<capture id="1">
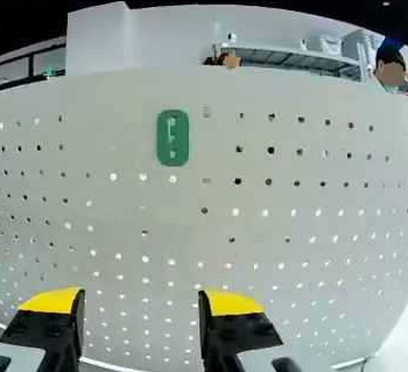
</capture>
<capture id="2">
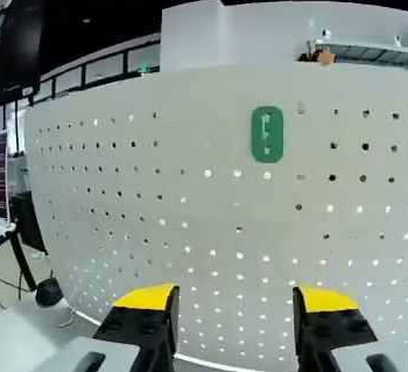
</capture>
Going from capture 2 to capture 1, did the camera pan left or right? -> right
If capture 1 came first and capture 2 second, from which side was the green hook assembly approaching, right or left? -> left
